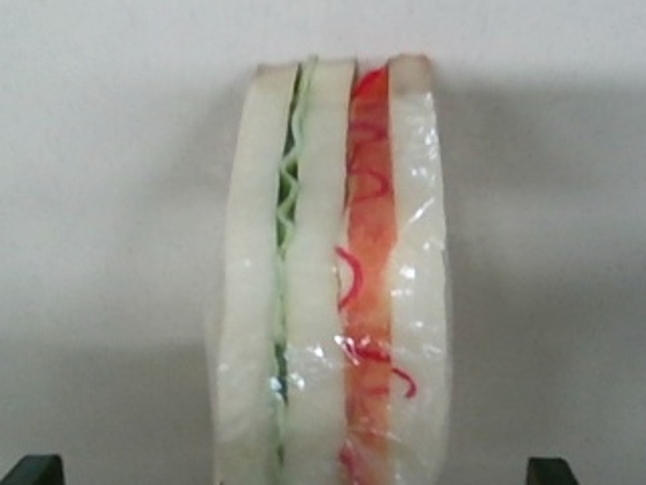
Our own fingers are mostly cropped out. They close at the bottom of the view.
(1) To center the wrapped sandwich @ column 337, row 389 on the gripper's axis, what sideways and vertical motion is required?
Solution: right by 8 mm, up by 23 mm
